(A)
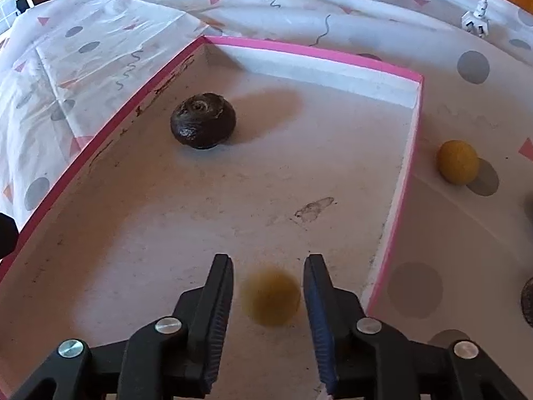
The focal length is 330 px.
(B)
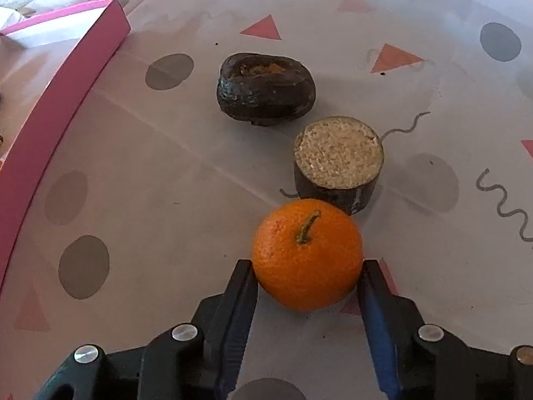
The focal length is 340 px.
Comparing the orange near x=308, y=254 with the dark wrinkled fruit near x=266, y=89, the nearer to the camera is the orange.
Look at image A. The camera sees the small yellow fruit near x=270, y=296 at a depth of 14cm.
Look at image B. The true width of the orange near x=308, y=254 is 4cm.
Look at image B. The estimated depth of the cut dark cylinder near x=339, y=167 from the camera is 12cm.
